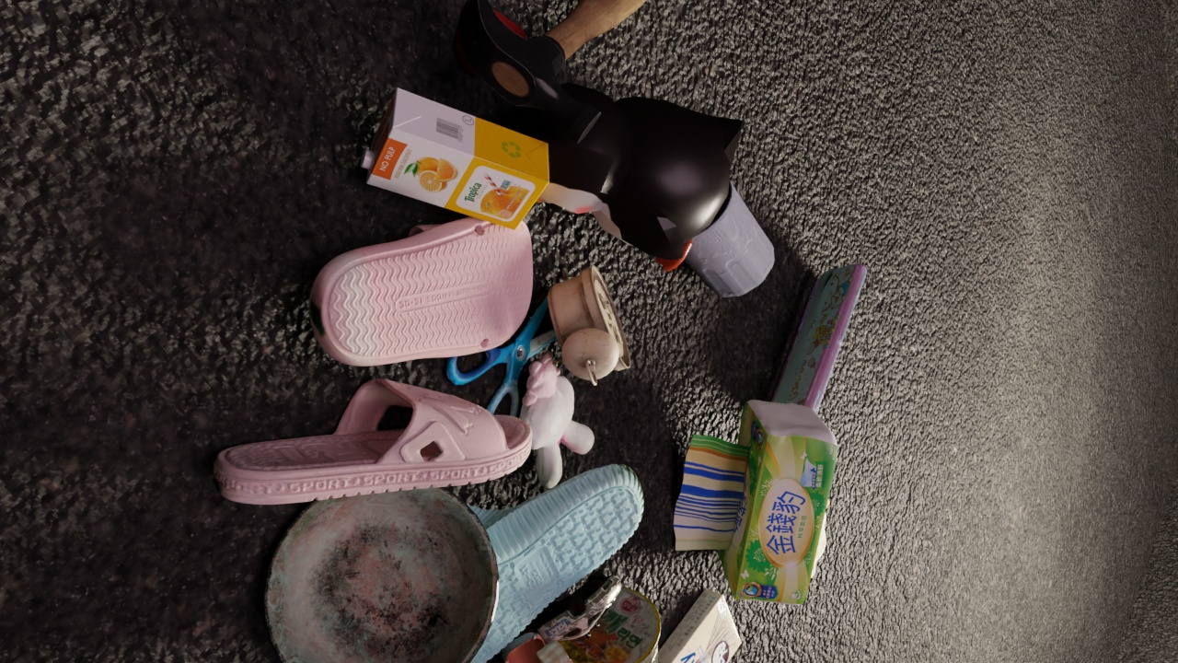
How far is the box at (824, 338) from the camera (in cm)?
101.3
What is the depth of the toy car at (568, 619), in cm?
73.4
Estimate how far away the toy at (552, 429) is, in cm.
73.4
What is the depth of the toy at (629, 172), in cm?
69.8
